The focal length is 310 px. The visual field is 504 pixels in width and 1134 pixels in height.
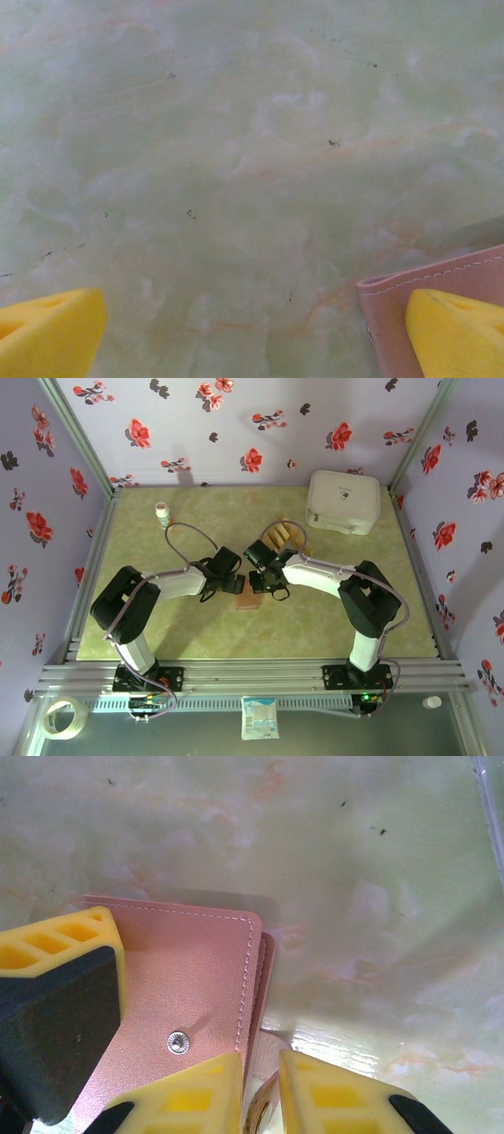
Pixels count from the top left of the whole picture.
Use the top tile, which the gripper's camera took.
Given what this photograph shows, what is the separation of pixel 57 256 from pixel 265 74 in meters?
0.095

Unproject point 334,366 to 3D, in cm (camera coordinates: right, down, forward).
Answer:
(2.7, 5.8, 10.0)

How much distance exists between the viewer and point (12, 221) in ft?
0.346

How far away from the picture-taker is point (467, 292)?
0.304 feet

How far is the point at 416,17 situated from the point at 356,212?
2.78 inches

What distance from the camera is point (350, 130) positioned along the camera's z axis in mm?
104

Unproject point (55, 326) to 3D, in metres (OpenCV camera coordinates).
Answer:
(-0.047, 0.033, 0.073)

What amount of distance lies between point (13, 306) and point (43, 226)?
3.4cm

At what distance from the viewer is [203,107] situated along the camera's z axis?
106 mm

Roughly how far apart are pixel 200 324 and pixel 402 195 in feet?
0.261

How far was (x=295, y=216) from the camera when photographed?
0.338 ft

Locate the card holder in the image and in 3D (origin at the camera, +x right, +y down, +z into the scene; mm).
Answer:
(441,274), at (58, 26, 93)

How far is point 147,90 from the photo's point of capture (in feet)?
0.350

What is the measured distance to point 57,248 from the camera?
105 mm

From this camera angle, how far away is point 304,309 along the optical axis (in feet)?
0.333
